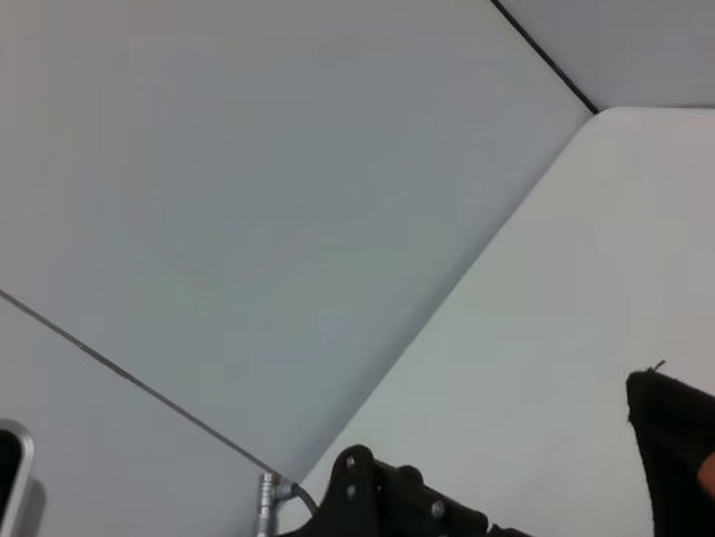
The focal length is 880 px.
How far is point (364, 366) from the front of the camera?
73.1 centimetres

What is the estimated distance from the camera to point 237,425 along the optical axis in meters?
0.69

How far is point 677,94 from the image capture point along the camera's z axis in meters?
0.68

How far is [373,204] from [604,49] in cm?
20.9

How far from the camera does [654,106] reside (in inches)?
28.00

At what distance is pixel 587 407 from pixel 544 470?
47 mm

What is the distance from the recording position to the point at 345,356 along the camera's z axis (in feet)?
2.36

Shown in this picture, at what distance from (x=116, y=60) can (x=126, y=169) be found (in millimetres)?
72

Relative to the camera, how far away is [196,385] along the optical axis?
2.196ft

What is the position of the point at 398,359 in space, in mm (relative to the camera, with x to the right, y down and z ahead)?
(35, 77, 754)

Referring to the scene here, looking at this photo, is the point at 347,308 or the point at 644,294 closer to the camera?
the point at 644,294

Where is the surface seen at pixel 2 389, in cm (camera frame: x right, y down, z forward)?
(-24.6, 8.4, 60.6)

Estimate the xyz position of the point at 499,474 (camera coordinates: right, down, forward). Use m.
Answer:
(0.093, 0.136, 0.583)

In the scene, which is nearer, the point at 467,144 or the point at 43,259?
the point at 43,259

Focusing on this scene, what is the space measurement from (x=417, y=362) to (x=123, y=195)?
0.28m

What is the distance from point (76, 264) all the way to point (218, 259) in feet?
0.33

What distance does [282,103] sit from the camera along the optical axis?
0.65 m

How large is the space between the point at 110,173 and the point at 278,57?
14.5cm

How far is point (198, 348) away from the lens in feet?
2.17

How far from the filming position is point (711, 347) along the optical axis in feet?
1.66
